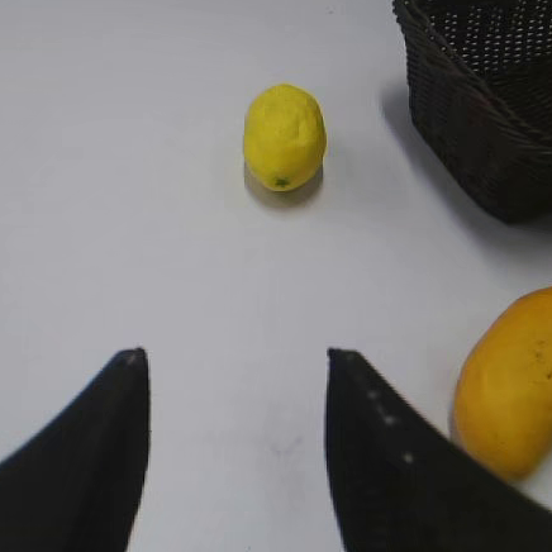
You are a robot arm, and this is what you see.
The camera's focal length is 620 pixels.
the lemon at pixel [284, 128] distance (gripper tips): 301 mm
